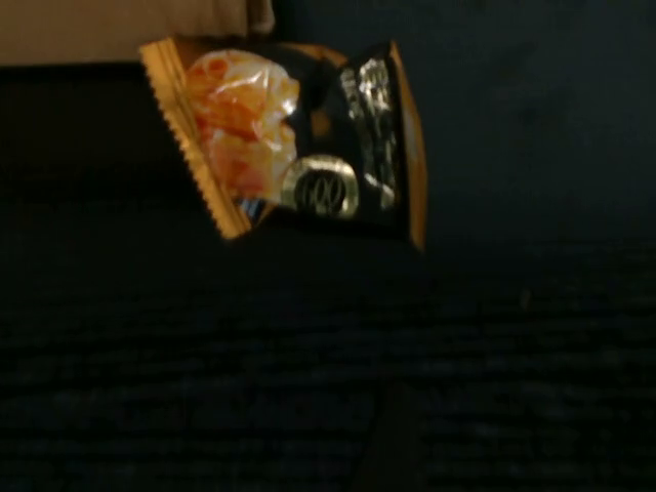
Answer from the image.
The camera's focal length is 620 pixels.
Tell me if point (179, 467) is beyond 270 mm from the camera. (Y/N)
N
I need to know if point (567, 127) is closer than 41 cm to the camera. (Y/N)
Y
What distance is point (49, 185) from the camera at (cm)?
20.2 cm
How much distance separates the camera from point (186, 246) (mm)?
199 mm
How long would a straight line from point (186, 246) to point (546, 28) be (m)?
0.144 m
